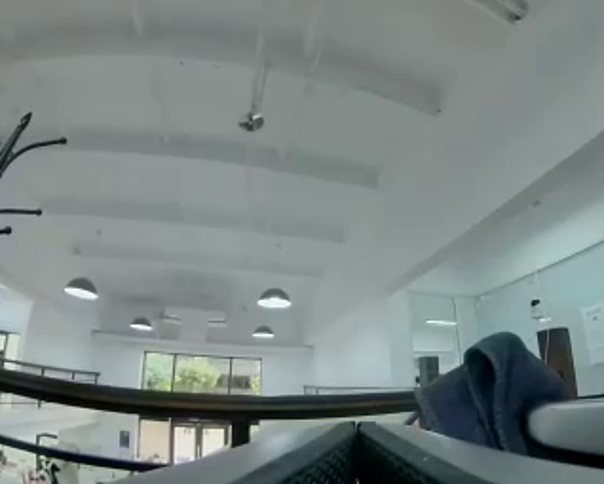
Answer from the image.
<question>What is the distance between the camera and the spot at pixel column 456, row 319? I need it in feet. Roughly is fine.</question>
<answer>17</answer>
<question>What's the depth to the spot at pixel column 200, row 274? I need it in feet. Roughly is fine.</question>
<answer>22</answer>
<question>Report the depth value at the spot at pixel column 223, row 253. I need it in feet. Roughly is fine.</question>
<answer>21</answer>
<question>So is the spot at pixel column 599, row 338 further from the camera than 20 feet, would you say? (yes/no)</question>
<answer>No.</answer>
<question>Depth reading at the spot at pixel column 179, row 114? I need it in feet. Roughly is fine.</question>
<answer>13</answer>
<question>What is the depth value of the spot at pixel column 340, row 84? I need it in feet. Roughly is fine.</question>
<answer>11</answer>
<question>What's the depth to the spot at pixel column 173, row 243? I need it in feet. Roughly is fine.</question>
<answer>20</answer>
